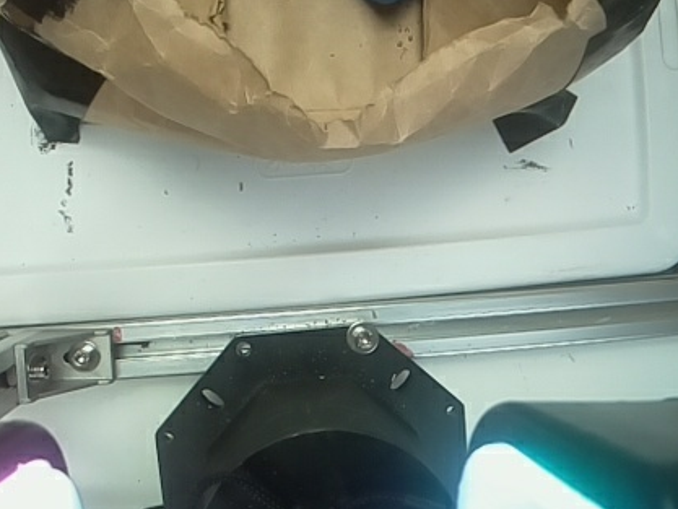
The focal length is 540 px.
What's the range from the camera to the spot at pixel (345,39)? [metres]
0.268
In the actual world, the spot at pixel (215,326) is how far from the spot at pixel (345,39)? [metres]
0.154
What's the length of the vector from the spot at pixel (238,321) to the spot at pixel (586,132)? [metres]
0.190
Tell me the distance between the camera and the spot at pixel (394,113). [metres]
0.143
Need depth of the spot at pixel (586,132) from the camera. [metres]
0.273
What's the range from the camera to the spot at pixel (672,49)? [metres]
0.281
